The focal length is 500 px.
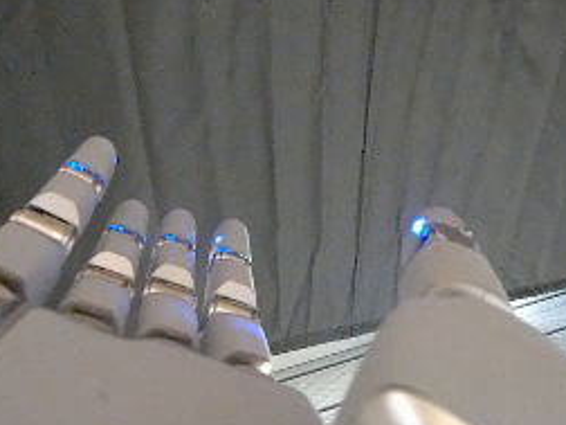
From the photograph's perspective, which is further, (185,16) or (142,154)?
(142,154)

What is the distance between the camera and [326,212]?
918 mm

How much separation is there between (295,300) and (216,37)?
1.611ft

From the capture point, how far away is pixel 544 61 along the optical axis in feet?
3.10

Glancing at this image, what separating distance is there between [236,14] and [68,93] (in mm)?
255

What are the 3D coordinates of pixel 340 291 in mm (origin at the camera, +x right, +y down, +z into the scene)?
(113, 148, 1008)

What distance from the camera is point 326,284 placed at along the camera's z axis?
38.98 inches

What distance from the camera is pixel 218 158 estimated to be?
2.610 feet

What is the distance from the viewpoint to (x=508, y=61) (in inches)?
36.28

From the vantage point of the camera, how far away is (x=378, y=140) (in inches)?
35.13

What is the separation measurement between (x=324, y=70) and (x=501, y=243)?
579mm

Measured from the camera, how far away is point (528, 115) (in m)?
0.99

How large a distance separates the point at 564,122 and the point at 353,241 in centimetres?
48.0

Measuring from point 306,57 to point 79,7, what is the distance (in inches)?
12.98

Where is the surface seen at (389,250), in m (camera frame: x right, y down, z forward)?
(0.212, 0.072, 1.010)

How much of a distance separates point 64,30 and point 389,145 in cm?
55.6

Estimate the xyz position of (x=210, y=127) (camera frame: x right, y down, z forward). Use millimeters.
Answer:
(-115, -121, 766)

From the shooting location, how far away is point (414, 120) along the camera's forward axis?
35.57 inches

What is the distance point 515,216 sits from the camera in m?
1.08
